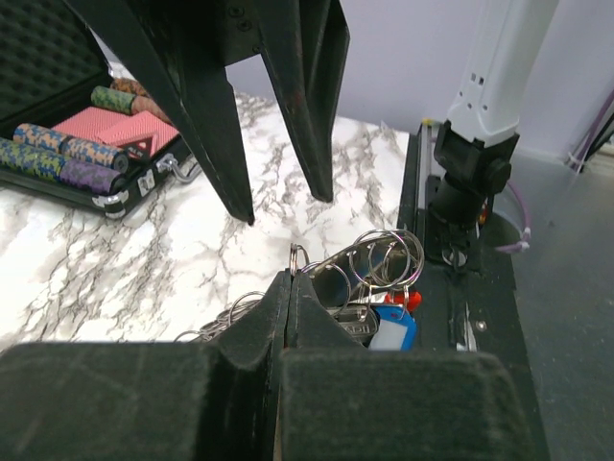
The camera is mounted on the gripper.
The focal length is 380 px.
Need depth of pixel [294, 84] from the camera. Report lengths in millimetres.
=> 121 mm.
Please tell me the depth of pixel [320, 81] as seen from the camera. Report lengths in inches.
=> Maybe 6.1 in.
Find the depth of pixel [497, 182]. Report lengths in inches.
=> It's 17.3 in away.
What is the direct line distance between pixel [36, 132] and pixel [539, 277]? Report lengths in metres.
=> It's about 0.676 m.
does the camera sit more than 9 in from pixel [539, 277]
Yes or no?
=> yes
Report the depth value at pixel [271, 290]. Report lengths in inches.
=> About 4.8 in.
